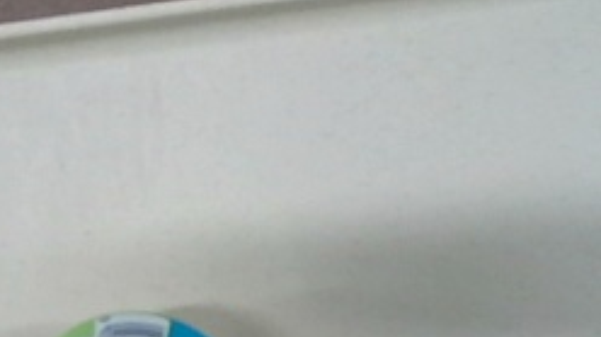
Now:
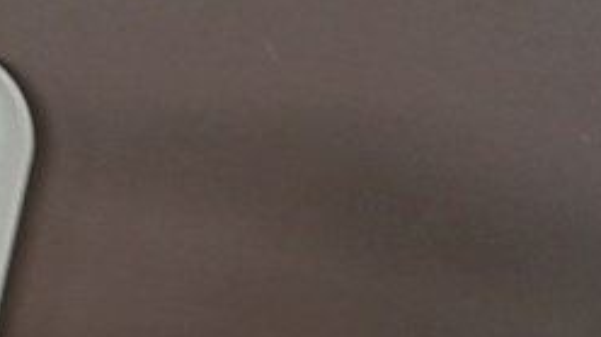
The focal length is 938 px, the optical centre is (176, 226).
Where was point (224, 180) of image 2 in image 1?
out of view
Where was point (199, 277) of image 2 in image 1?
out of view
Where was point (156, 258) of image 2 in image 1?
out of view
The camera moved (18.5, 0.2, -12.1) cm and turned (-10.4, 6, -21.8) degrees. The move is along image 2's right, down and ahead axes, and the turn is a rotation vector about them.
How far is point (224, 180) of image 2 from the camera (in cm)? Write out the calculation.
In image 1: out of view, so can't triangulate
Estimated depth ≈ 35.4 cm
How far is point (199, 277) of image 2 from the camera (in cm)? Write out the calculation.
In image 1: out of view, so can't triangulate
Estimated depth ≈ 36.4 cm
